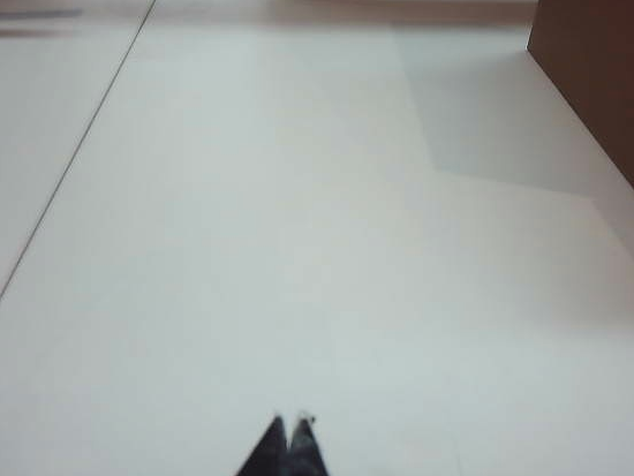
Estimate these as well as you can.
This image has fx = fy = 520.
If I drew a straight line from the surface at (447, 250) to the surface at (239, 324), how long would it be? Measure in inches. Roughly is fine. 5 in
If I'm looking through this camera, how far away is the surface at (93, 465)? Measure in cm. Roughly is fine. 20 cm
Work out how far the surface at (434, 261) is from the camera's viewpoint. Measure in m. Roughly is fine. 0.28 m
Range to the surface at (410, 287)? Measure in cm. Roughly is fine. 27 cm
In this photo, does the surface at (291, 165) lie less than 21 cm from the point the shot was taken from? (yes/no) no
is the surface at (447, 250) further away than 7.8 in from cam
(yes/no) yes
